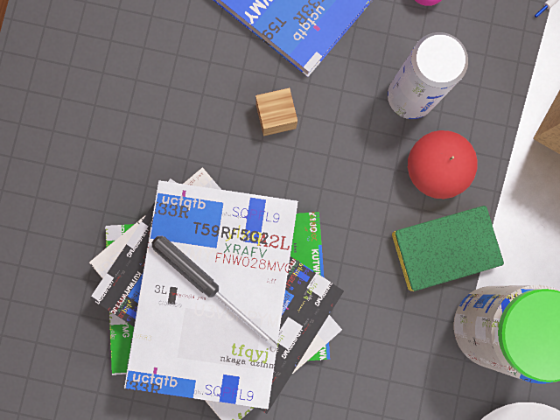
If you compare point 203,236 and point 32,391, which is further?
point 32,391

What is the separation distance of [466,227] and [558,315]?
0.160 metres

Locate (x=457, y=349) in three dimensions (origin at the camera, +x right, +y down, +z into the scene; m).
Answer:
(0.189, 0.149, 0.779)

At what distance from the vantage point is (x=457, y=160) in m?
0.734

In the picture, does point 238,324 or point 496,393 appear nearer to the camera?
point 238,324

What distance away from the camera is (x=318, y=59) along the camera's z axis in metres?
0.788

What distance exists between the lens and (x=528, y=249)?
79.2 cm

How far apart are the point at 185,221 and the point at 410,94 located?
255 mm

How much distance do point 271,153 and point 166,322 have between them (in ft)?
0.722

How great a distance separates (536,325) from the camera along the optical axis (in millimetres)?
631

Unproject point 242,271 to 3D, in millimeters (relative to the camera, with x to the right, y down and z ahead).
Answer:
(-36, 59, 700)

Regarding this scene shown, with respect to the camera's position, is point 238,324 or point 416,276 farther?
point 416,276

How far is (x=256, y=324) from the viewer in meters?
0.695

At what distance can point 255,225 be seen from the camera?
27.75 inches

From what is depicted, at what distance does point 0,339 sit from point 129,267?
167 mm

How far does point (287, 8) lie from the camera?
0.793m

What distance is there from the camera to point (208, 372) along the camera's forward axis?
689mm
